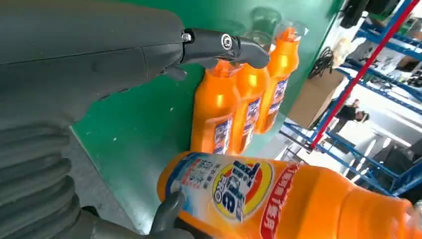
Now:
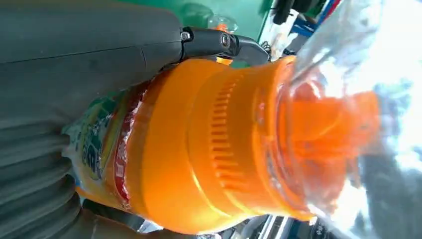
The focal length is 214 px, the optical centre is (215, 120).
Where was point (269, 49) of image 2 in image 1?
[331, 54]
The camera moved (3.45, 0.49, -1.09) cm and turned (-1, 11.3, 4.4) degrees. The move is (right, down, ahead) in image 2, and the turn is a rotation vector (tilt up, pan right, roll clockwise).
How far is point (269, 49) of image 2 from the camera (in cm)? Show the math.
Same point in image 1: (331, 54)
Lens distortion: small
With the camera's turn undone = (331, 54) rotated by (1, -11.3, -4.4) degrees = (277, 49)
Disparity in x = 277 − 269 = 8 px, too small to triangulate
Depth by eye ≈ 92.2 cm
